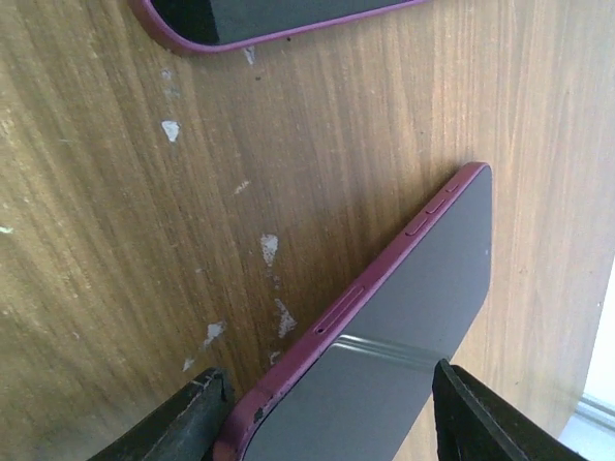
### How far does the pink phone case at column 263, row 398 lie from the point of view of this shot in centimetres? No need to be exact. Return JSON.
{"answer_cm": 8}

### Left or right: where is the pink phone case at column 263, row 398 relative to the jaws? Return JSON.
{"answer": "left"}

